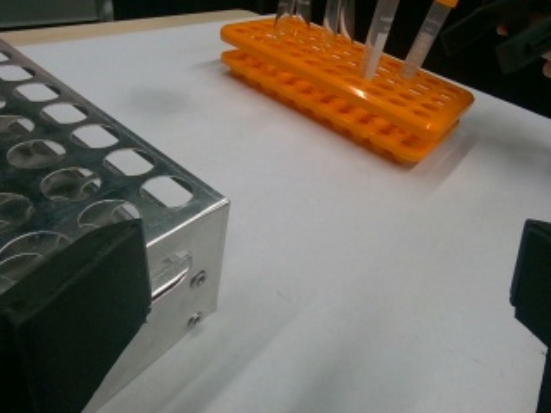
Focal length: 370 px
The distance from the camera to point 283,117 is 35.5 cm.
In camera coordinates, point 37,121 has a depth of 15.9 cm.
The z-distance from the camera to point 104,183 is 13.8 cm.
Point 305,374 lies at roughly 17.1 cm from the camera.
